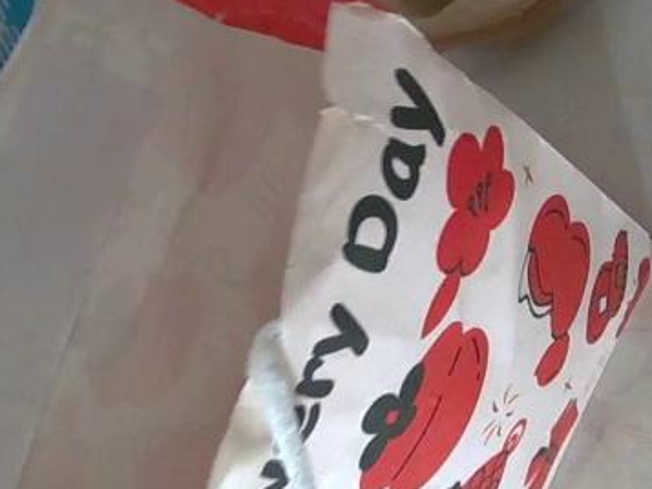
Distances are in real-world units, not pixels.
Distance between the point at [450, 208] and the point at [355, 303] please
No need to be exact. about 4 centimeters
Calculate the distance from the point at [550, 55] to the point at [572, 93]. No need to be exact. about 3 centimeters
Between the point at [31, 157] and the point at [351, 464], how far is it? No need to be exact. about 14 centimeters
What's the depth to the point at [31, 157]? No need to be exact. about 23 centimeters
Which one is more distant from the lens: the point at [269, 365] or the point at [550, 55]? the point at [550, 55]
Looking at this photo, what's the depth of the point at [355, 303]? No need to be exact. about 15 centimeters
